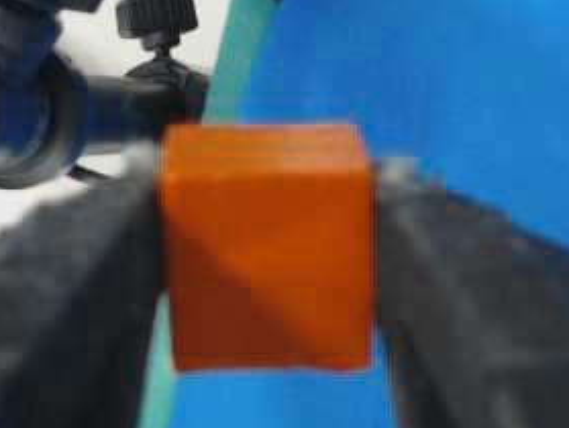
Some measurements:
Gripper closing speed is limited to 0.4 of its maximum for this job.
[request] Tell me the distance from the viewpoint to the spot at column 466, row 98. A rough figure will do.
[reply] 41 centimetres
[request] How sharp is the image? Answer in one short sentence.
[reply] The image is blurry, especially around the things closest to the camera.
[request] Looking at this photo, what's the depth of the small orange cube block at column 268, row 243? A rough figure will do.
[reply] 15 centimetres
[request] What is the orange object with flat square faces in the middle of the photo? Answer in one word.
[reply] Block
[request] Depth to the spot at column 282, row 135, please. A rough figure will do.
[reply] 16 centimetres
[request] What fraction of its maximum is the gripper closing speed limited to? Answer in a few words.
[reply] 0.4 of maximum
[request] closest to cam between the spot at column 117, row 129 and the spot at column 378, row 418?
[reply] The spot at column 117, row 129
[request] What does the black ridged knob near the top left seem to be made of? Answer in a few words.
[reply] Black plastic
